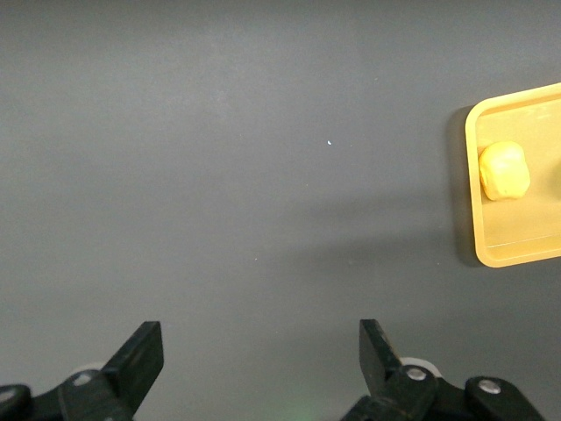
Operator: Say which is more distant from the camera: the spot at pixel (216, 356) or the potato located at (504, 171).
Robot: The spot at pixel (216, 356)
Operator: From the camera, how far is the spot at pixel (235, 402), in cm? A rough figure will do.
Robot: 65 cm
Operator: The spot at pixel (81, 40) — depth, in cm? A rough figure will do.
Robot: 50 cm
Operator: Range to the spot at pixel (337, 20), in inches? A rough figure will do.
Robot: 19 in
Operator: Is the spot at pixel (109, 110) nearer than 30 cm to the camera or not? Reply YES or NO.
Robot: NO
